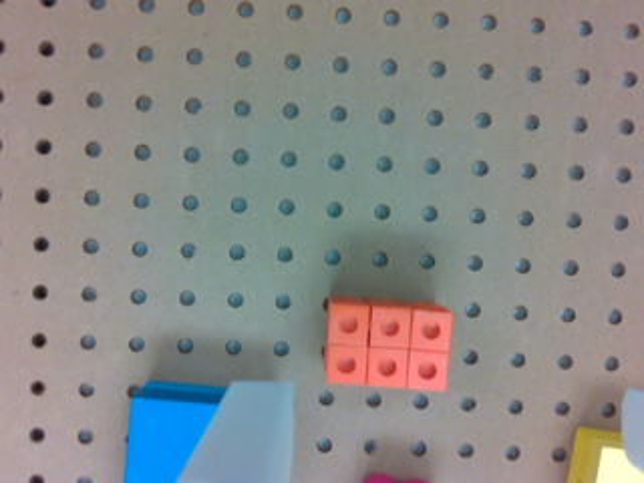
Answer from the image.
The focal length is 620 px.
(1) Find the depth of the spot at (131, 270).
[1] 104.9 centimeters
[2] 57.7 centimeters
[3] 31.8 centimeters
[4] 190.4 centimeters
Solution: [3] 31.8 centimeters
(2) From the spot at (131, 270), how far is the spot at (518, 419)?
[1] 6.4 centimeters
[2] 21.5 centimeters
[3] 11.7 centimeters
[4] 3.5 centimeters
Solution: [2] 21.5 centimeters
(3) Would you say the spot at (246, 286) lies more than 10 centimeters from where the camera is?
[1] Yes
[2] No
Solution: [1] Yes
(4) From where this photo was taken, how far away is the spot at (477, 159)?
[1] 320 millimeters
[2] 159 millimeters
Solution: [1] 320 millimeters
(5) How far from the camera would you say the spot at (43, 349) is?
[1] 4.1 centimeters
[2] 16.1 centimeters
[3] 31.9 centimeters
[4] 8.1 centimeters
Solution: [3] 31.9 centimeters
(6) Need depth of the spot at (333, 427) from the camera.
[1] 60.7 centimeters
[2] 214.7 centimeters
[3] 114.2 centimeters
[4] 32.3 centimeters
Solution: [4] 32.3 centimeters
